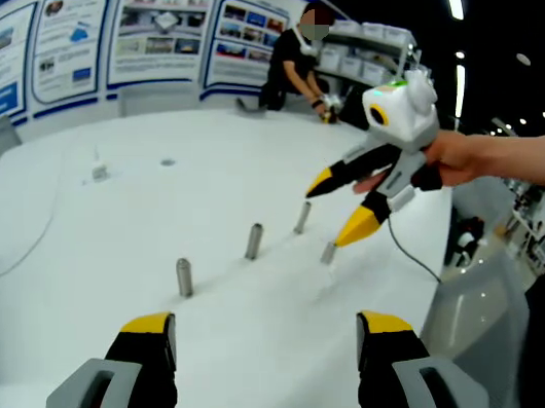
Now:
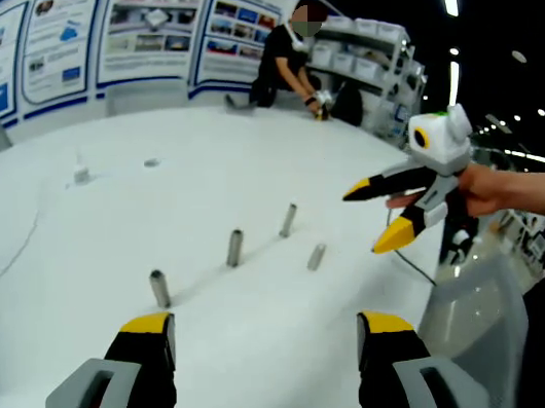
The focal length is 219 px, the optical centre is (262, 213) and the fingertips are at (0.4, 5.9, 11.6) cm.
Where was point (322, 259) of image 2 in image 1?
[334, 256]
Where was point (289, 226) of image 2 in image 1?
[303, 223]
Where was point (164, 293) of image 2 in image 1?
[187, 281]
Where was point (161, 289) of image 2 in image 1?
[186, 276]
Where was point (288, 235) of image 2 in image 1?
[302, 232]
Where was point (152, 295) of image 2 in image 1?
[176, 283]
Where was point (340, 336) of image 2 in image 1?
[346, 335]
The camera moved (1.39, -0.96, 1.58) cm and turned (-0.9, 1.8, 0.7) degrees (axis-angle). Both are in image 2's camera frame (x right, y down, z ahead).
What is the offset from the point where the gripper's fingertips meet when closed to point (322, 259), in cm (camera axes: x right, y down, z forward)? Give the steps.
Match in image 1: (334, 256)
Lens distortion: small
With the camera's turn undone = (334, 256) rotated by (0.9, -1.8, -0.7) degrees = (327, 251)
Disparity in y = 251 - 259 = -8 px, too small to triangulate
Depth by eye ≈ 32.0 cm
Right of the camera ≈ 9.1 cm
Down from the camera ≈ 7.0 cm
Offset = (right, down, depth) - fingertips = (9.1, 7.0, 32.0) - (0.4, 5.9, 11.6) = (8.7, 1.1, 20.4) cm
If I closed now, would that point be between the fingertips? no
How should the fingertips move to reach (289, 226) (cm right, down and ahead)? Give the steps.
Match in image 1: (303, 223)
Lens distortion: small
With the camera's turn undone = (303, 223) rotated by (0.9, -1.8, -0.7) degrees = (296, 219)
Disparity in x = 296 - 289 = 7 px, too small to triangulate
Depth by eye ≈ 33.6 cm
Right of the camera = (x - centre x) × depth / focal length = (289 - 262) × 33.6 / 219 = 4.1 cm
Down from the camera = (y - centre y) × depth / focal length = (226 - 213) × 33.6 / 219 = 2.0 cm
Offset = (right, down, depth) - fingertips = (4.1, 2.0, 33.6) - (0.4, 5.9, 11.6) = (3.7, -3.9, 22.0) cm
If I closed now, would that point be between the fingertips? no
